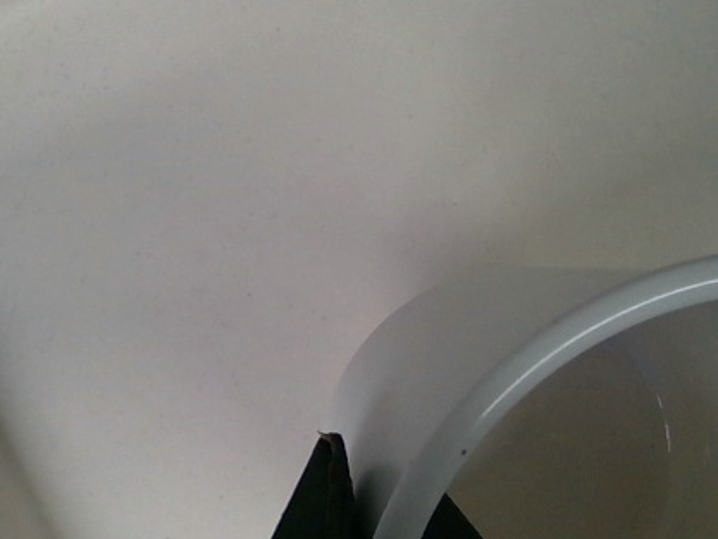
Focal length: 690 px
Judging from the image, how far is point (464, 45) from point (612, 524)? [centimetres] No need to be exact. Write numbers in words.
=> Thirteen centimetres
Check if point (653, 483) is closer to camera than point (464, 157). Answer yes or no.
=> Yes
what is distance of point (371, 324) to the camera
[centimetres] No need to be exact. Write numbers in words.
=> Nineteen centimetres
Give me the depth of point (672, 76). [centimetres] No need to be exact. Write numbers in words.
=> Twenty-one centimetres
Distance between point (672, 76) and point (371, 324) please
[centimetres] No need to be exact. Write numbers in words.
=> Eleven centimetres
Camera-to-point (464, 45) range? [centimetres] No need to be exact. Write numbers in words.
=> Twenty centimetres
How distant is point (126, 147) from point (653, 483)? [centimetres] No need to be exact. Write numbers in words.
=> Sixteen centimetres
